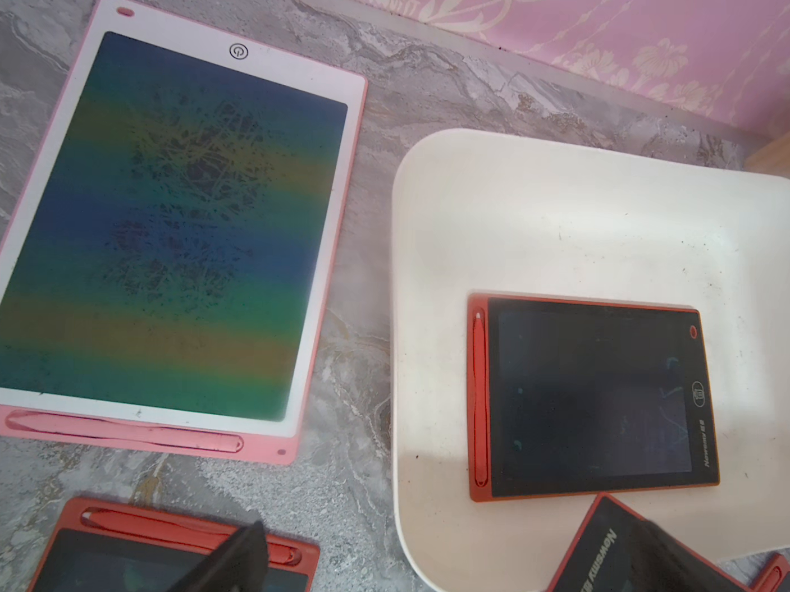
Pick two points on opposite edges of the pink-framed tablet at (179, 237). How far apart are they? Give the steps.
True span ≈ 28.3 cm
Edge pixels: (111, 445), (244, 39)
Span in pixels = √((244 − 111)² + (445 − 39)²) = 427 px
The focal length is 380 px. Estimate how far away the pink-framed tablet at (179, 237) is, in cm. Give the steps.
Depth = focal length × true span ÷ span in pixels = 380 × 28.3 ÷ 427 = 25.2 cm
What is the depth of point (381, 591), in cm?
25.0
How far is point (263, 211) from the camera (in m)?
0.270
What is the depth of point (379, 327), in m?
0.280
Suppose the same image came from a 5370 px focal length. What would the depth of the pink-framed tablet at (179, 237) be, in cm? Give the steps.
Depth = focal length × true span ÷ span in pixels = 5370 × 28.3 ÷ 427 = 355.9 cm
